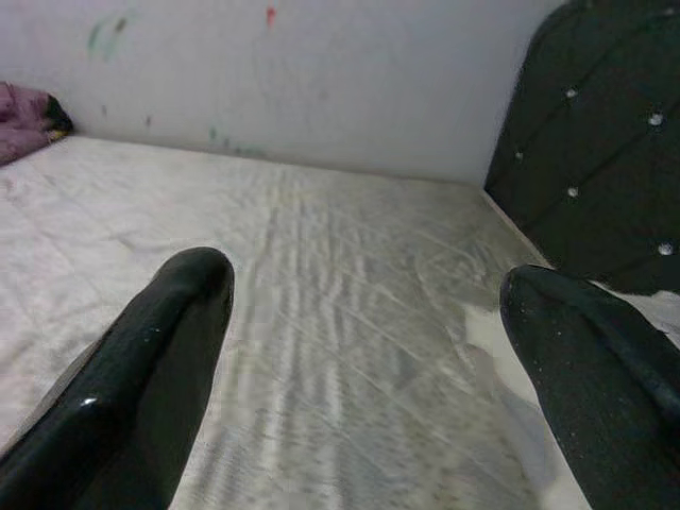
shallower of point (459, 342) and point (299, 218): point (459, 342)
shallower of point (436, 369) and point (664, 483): point (664, 483)
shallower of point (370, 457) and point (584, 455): point (584, 455)
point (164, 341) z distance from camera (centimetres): 6.7
